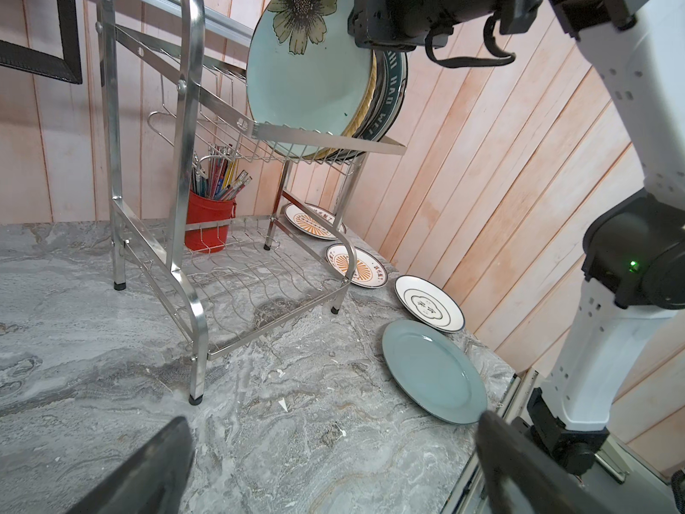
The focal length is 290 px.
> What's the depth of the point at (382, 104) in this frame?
about 423 mm
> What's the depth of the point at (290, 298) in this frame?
about 586 mm
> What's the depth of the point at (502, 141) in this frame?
about 744 mm
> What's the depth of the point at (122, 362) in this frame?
about 361 mm
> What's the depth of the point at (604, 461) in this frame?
about 549 mm
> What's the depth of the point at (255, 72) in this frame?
about 413 mm
